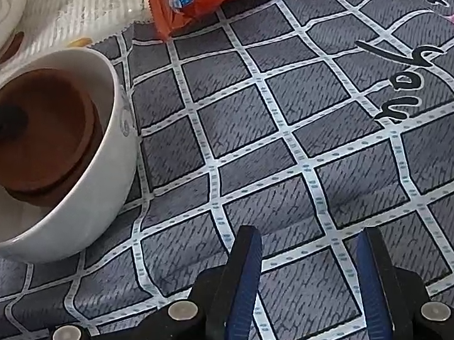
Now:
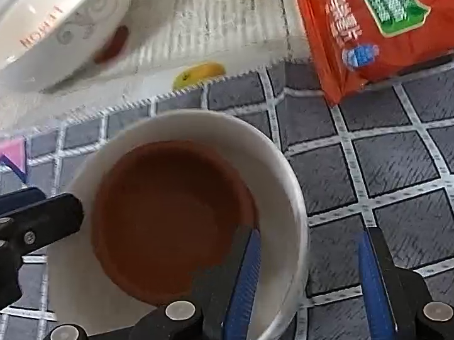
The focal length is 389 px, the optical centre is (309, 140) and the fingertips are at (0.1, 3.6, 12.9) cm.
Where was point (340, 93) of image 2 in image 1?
[169, 30]
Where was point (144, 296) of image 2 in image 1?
[20, 191]
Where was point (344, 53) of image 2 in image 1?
out of view
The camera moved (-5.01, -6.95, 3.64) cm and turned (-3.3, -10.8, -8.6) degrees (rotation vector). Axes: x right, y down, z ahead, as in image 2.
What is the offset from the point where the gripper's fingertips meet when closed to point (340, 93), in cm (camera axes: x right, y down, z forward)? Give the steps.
Match in image 1: (169, 30)
Lens distortion: too large to triangulate
Estimated depth ≈ 20.4 cm
Right of the camera = (x - centre x) · depth / focal length = (340 - 309) · 20.4 / 389 = 1.6 cm
Down from the camera = (y - centre y) · depth / focal length = (93 - 140) · 20.4 / 389 = -2.5 cm
Offset = (right, down, depth) - fingertips = (1.6, -2.5, 20.4) - (0.1, 3.6, 12.9) = (1.5, -6.1, 7.5) cm
Between the fingers? no
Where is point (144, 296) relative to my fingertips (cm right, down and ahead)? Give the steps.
Match in image 1: (20, 191)
Lens distortion: too large to triangulate
Estimated depth ≈ 13.9 cm
Right of the camera ≈ -6.7 cm
Down from the camera ≈ 6.4 cm
Offset = (right, down, depth) - fingertips = (-6.7, 6.4, 13.9) - (0.1, 3.6, 12.9) = (-6.8, 2.8, 1.0) cm
Between the fingers? no
